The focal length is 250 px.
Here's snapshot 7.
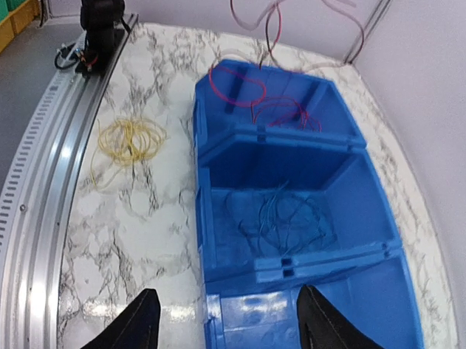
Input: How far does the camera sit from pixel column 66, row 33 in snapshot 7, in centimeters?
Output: 50.1 cm
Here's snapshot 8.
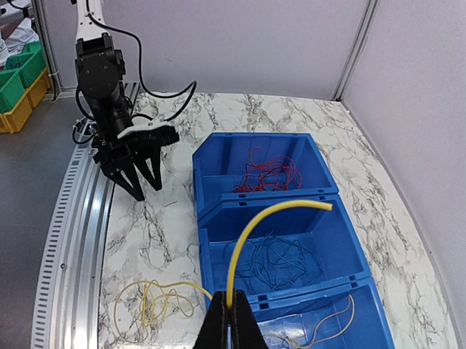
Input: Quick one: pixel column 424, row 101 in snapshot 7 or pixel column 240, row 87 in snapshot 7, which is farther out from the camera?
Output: pixel column 424, row 101 in snapshot 7
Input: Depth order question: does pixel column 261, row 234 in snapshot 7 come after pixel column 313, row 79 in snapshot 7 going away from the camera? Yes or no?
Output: no
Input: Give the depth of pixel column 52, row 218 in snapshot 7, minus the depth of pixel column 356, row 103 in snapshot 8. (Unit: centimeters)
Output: -53.2 cm
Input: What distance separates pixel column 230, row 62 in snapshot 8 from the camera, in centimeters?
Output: 76.8 cm
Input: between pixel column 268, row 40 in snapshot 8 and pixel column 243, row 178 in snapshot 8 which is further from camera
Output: pixel column 268, row 40 in snapshot 8
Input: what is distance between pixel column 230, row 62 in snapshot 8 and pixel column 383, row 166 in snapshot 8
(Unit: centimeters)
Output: 56.9 cm
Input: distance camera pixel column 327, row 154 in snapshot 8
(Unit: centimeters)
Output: 64.9 cm
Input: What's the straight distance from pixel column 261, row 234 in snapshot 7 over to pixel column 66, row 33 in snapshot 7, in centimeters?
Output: 67.8 cm
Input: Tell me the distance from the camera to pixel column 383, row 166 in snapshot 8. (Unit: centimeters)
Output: 65.3 cm
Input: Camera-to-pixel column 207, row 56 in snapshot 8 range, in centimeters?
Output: 74.1 cm
